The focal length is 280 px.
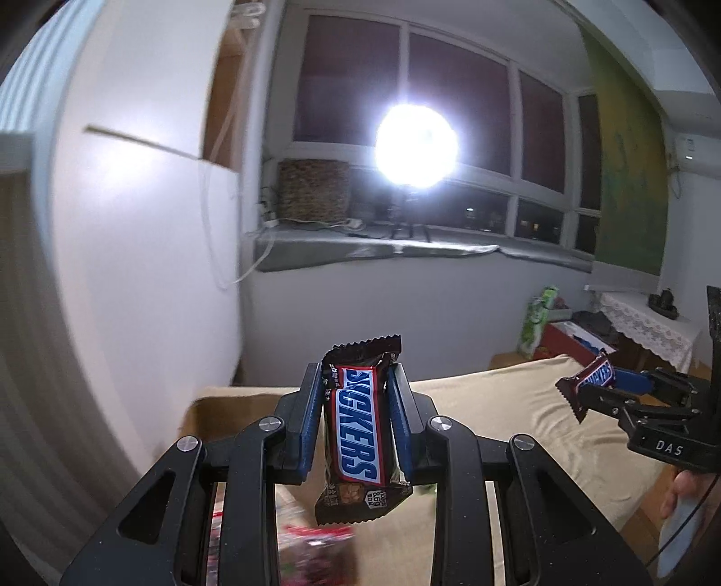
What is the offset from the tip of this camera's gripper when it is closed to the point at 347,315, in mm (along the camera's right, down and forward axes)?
(-28, 11, 728)

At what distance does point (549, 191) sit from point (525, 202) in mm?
306

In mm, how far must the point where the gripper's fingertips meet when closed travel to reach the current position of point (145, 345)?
273

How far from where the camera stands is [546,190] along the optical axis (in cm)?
161.9

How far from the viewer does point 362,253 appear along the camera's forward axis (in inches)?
31.45

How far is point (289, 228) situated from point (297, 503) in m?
0.916

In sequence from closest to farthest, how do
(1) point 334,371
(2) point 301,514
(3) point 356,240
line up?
(1) point 334,371, (2) point 301,514, (3) point 356,240

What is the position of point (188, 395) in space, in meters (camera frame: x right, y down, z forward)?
(-0.268, 0.150, 0.366)

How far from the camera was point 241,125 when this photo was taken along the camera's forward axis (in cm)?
60.8

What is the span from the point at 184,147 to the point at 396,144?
654 mm

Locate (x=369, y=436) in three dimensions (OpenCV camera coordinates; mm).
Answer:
(5, 51, 96)

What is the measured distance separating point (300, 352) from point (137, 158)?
0.748m

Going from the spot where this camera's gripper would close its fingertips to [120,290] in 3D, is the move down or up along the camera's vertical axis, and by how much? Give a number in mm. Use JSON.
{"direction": "up", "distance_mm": 45}

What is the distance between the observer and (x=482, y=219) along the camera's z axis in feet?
5.342

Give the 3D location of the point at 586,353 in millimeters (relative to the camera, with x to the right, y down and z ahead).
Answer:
(799, 182, 709)

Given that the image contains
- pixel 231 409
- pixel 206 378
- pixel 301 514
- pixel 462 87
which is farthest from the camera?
pixel 462 87

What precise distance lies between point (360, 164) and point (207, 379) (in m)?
1.292

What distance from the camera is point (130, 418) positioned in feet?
0.633

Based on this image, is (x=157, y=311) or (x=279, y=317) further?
(x=279, y=317)

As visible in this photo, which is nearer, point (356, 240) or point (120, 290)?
point (120, 290)

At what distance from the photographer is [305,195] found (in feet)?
4.350

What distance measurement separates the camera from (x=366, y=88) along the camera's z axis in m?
1.240

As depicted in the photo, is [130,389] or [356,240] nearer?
[130,389]

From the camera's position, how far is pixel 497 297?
37.29 inches

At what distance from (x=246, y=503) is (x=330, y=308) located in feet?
2.604

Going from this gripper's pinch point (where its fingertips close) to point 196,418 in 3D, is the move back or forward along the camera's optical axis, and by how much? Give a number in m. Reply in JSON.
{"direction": "forward", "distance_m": 0.157}

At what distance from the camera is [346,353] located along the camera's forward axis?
121 millimetres
